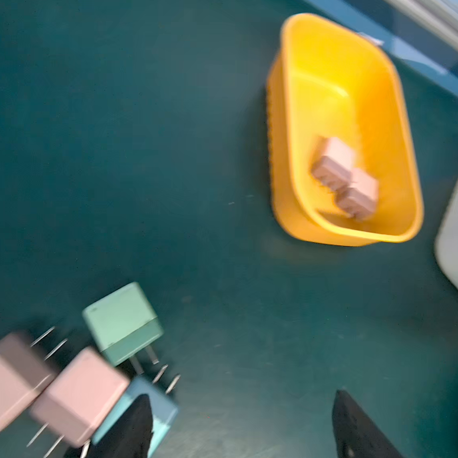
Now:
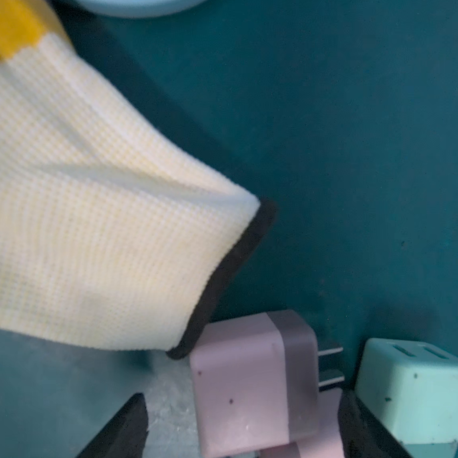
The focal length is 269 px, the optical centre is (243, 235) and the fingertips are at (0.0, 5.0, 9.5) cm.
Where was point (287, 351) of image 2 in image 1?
out of view
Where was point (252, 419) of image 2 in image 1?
[2, 397]
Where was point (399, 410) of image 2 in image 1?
[98, 331]
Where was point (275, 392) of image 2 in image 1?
[6, 375]
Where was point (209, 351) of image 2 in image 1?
out of view
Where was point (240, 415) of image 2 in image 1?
out of view
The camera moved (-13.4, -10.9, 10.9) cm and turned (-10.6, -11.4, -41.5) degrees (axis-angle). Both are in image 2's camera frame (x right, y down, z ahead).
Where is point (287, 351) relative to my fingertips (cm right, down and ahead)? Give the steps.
Same point in image 1: out of view, so can't triangulate
Depth by eye ~ 9.2 cm
Right of the camera ~ 1.5 cm
Down from the camera ~ 3.7 cm
Offset = (right, down, depth) - fingertips = (1.5, 3.7, 9.2) - (0.0, 5.0, 9.5) = (1.5, -1.3, -0.3) cm
Would closing now pinch that exact spot? maybe
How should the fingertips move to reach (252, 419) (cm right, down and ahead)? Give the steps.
Same point in image 1: (2, 397)
Lens distortion: small
With the camera's turn undone = (2, 397) rotated by (10.6, 11.4, 41.5) degrees = (66, 178)
Disparity in y = 178 - 419 = -241 px
Pixels from centre = 178 - 235 = -57 px
Depth = (focal length * move down - pixels from centre * move ahead) / disparity = (269 * (-10.9) - (-57) * 10.9) / (-241) = (-2932.1 - (-621.3)) / (-241) = -2310.8 / (-241) = 9.6 cm
Right of the camera ~ 0.3 cm
Down from the camera ~ 6.1 cm
Offset = (right, down, depth) - fingertips = (0.3, 6.1, 9.6) - (0.0, 5.0, 9.5) = (0.3, 1.1, 0.1) cm
Would closing now pinch that exact spot? maybe
